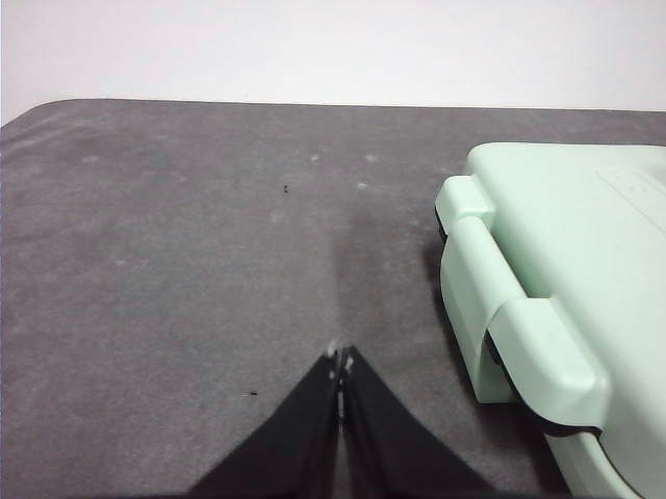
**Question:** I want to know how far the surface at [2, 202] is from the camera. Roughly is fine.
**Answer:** 0.42 meters

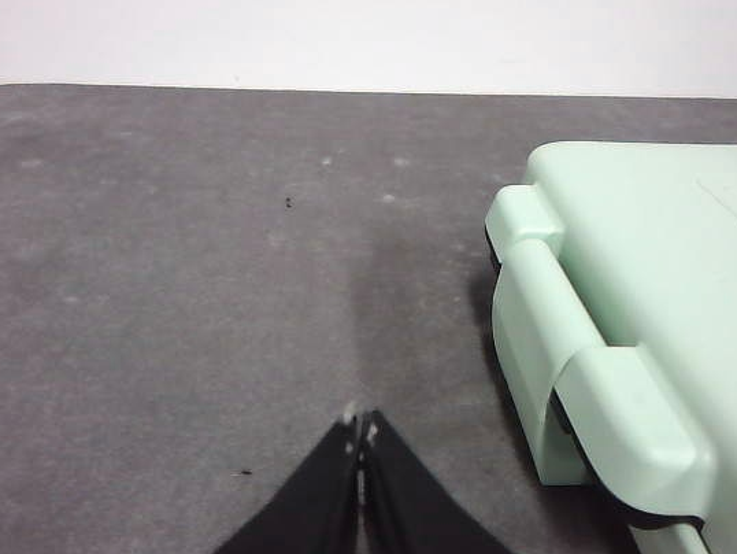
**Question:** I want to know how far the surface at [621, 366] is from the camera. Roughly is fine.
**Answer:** 0.20 meters

